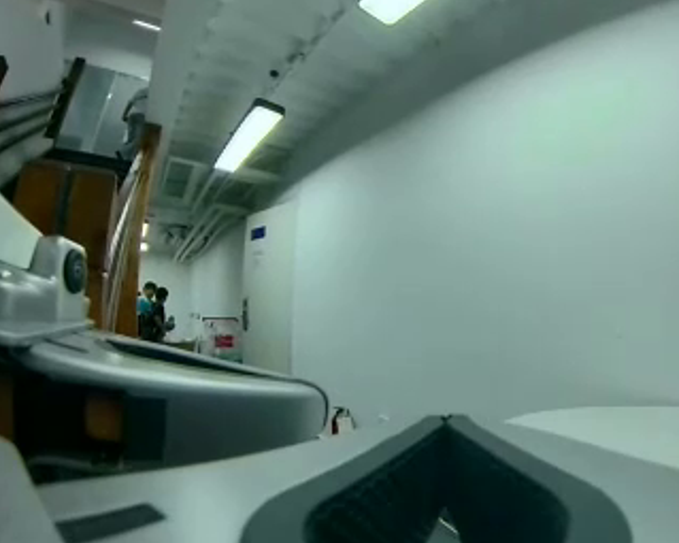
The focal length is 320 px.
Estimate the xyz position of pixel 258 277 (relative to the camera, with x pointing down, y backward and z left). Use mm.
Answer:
(64, -3409, 822)

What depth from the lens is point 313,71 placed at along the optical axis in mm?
1990

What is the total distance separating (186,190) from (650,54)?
4.286 meters

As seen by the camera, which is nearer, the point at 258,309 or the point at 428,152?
the point at 428,152

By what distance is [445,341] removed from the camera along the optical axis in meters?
1.357

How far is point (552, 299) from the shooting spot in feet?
3.060

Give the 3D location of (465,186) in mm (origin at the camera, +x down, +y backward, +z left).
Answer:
(-382, -1309, -534)

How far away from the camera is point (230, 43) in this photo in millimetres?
1773

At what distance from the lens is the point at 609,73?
29.14 inches

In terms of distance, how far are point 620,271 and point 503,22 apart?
129.6cm

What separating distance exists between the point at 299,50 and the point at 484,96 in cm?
120.0

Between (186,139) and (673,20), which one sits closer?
(673,20)

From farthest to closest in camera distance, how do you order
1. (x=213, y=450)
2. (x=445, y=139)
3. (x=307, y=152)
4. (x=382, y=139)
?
(x=307, y=152), (x=382, y=139), (x=445, y=139), (x=213, y=450)

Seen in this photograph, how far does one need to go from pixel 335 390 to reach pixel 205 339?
2.876 metres

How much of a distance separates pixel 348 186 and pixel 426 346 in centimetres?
123.5

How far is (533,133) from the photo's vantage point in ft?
3.336

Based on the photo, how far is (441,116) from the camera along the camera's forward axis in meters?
1.462

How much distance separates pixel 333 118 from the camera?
2.504 meters

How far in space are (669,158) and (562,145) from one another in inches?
15.14

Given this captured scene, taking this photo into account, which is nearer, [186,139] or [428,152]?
[428,152]

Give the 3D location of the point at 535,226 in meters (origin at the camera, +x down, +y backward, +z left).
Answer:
(-0.167, -1.003, -0.694)

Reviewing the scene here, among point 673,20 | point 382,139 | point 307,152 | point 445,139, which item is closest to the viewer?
point 673,20

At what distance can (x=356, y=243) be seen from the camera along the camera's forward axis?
2.033 metres
